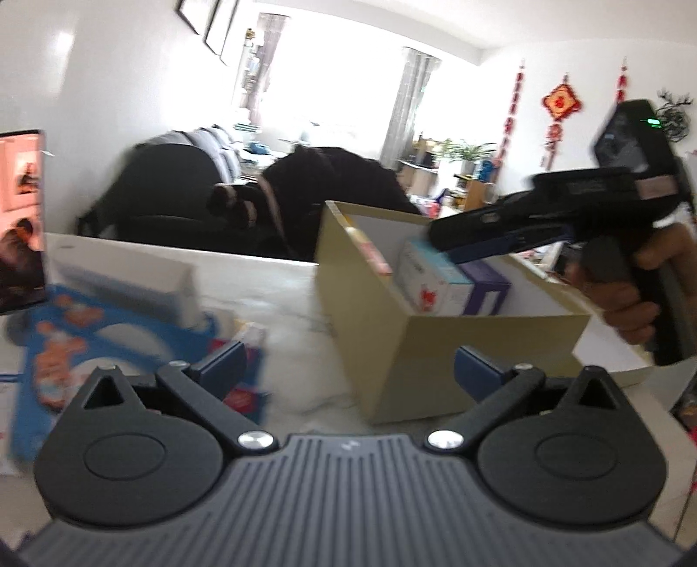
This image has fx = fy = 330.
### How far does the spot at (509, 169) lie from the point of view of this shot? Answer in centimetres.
304.3 cm

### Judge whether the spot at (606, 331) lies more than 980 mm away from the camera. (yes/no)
no

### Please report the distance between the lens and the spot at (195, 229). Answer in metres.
1.054 m

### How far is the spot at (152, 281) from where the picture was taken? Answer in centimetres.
18.7 cm

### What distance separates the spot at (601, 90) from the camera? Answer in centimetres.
181.2 cm

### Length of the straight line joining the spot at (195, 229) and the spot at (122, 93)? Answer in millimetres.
602 mm

